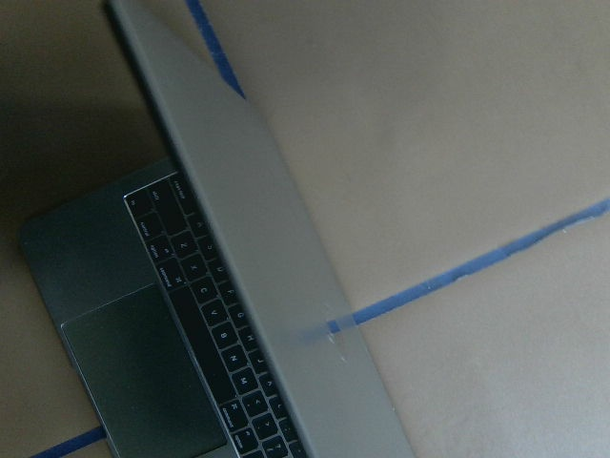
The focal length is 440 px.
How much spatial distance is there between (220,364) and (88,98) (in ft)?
0.762

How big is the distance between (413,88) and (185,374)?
27.9 cm

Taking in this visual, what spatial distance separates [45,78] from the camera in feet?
1.145

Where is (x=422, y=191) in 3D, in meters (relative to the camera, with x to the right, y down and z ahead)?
(0.089, -0.031, 0.337)

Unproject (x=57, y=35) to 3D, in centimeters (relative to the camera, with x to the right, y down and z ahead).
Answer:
(-19.5, -15.4, 34.7)

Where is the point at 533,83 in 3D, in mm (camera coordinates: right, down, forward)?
(170, -110, 330)

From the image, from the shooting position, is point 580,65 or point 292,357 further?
point 580,65

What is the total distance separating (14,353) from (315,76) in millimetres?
324

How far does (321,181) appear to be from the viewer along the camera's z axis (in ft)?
1.120

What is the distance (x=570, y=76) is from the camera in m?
0.328

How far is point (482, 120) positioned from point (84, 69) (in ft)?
1.017

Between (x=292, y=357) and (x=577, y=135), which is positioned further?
(x=577, y=135)

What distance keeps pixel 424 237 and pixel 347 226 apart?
0.194 ft

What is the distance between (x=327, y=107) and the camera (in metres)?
0.339

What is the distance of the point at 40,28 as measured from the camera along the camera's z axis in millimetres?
348

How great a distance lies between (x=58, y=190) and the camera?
0.350 m

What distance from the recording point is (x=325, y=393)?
6.19 inches

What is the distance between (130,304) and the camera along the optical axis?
343 millimetres

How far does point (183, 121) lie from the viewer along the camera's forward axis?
0.405 ft

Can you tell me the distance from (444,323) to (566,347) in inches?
3.66
